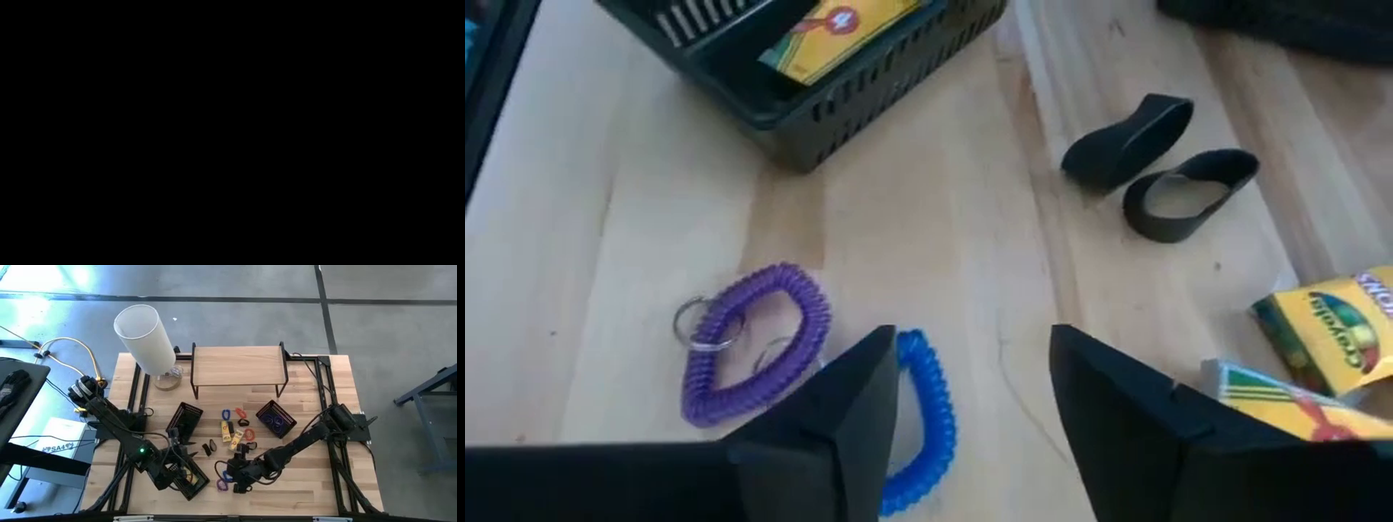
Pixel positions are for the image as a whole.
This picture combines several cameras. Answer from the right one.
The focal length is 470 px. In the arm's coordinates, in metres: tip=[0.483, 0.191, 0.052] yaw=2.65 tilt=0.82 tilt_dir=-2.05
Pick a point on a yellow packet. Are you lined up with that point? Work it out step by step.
Yellow packet: pixel (829, 31)
Where the gripper would land if lowered vertically: (972, 387)
Gap right in the image ≈ -0.059 m
Gap up in the image ≈ 0.143 m
Image right, in the arm's axes = (cos(yaw), sin(yaw)) = (cos(2.65), sin(2.65)) = (-0.882, 0.472)
Image up, in the arm's axes = (-sin(yaw), cos(yaw)) = (-0.472, -0.882)
Move = gap right × image right + gap up × image up = -0.059 × (-0.882, 0.472) + 0.143 × (-0.472, -0.882) = (-0.015, -0.154) m
Goal = tip + move = (0.483, 0.191) + (-0.015, -0.154) = (0.468, 0.037) m
Length of the move = √((-0.015)² + (-0.154)²) = 0.155 m
Lined up (within 0.02 m)? 0.155 ≥ 0.02, so no
